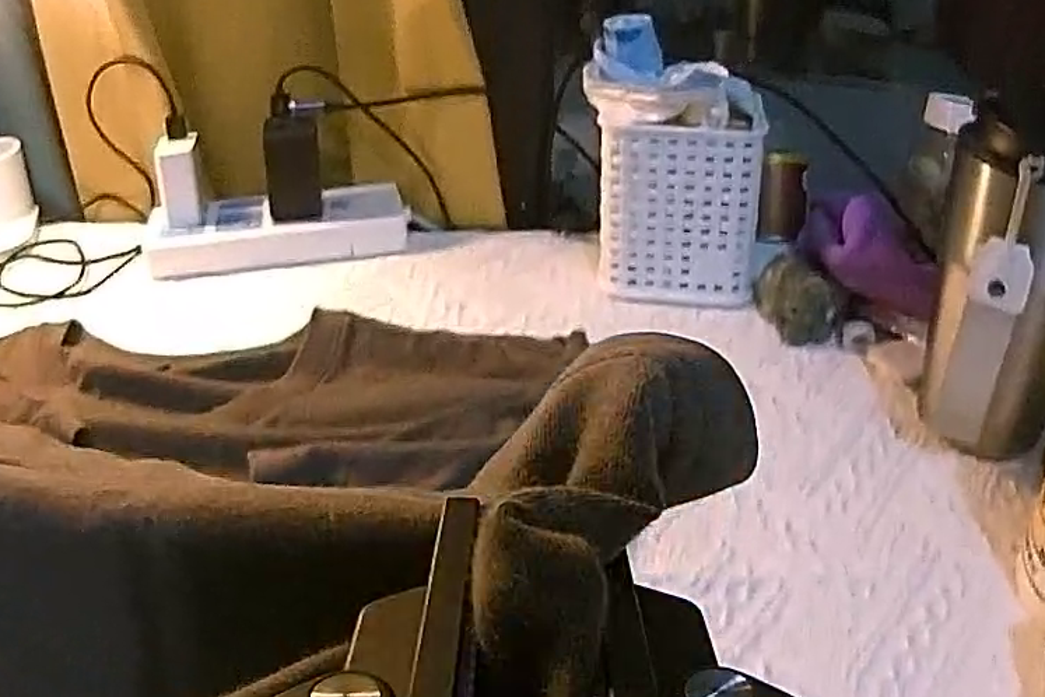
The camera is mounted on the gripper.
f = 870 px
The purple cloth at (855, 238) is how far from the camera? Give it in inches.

18.7 inches

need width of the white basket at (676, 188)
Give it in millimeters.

92 millimeters

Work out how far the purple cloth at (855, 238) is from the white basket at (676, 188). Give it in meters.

0.109 meters

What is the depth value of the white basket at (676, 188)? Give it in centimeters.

49.7 centimeters

